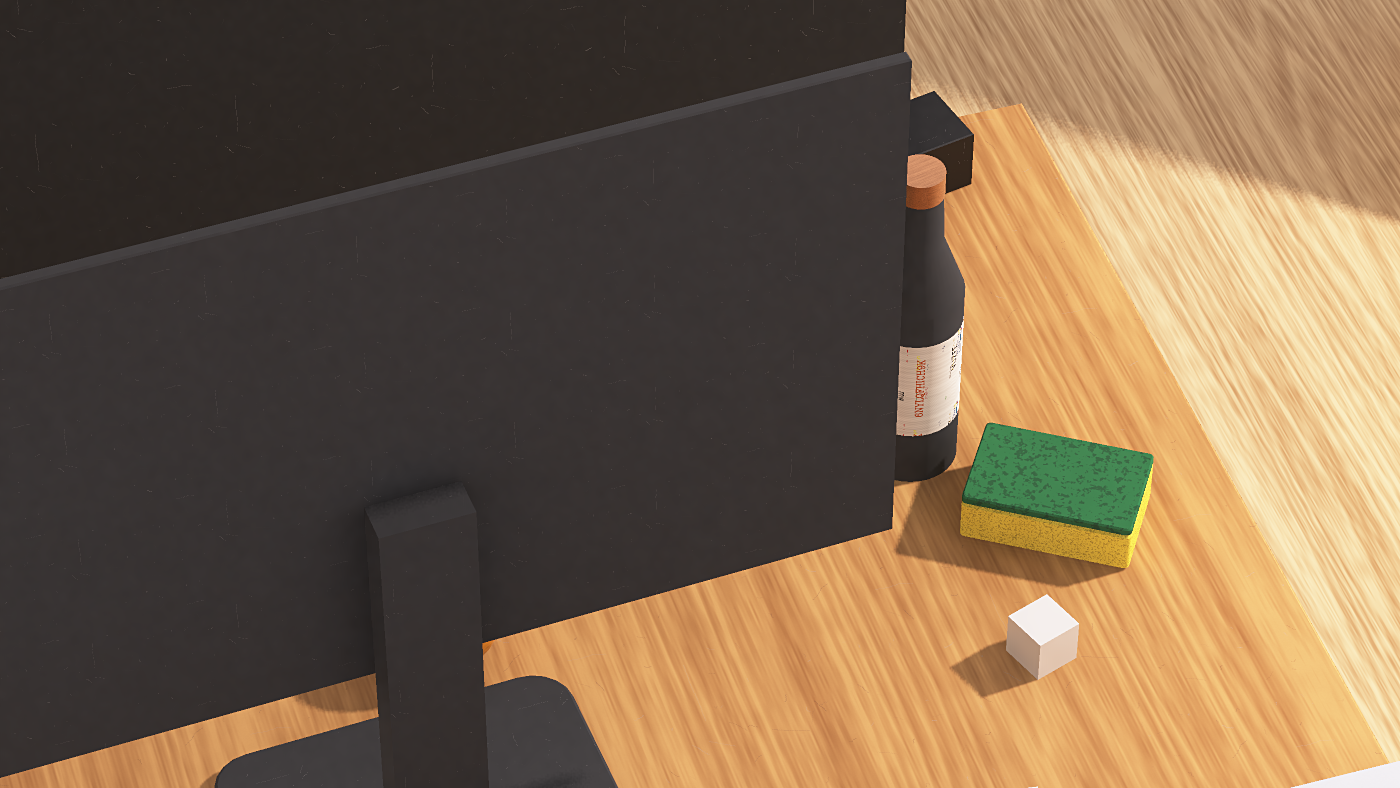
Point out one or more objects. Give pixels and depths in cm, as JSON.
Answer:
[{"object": "bottle", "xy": [928, 331], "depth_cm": 284.7}, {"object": "sponge", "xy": [1056, 495], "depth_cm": 287.8}]

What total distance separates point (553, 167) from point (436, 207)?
0.06 m

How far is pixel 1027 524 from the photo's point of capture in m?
2.88

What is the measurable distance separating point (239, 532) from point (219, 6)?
826 mm

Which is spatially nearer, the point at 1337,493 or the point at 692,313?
the point at 692,313

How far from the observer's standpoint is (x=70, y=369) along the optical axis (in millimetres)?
2385

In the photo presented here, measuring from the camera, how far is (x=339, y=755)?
9.057 ft

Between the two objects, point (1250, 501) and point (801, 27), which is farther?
point (1250, 501)

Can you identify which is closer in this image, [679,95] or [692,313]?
[692,313]

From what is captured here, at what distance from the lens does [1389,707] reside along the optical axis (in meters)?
3.77

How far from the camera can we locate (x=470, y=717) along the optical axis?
2.64 m

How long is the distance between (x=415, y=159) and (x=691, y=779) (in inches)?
30.84

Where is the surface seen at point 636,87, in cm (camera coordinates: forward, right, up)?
(342.6, -4.6, 22.2)

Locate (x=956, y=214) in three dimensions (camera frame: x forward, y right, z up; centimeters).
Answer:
(311.3, 16.9, 11.8)

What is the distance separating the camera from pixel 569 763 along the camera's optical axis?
9.043ft

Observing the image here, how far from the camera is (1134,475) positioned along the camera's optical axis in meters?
2.89

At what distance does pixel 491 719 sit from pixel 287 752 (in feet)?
0.40

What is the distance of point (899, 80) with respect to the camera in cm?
246.5
